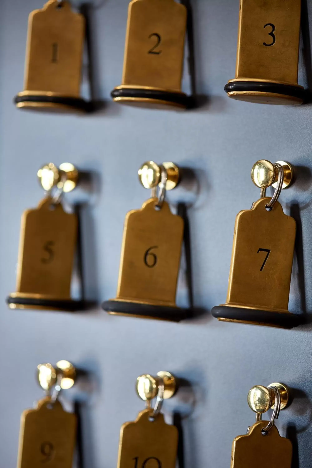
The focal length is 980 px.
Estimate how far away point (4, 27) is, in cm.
81.2
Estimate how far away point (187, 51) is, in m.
0.690
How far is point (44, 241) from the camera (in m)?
0.740
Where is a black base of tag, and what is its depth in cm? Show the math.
Location: (256, 317)
Endpoints: (211, 311), (300, 321)
Size in pixels = sqrt((300 - 211)**2 + (321 - 311)**2) = 90 px
Actual size ~ 5.5 cm
Depth = focal length * actual size / size in pixels = 980 * 5.5 / 90 = 59.9 cm
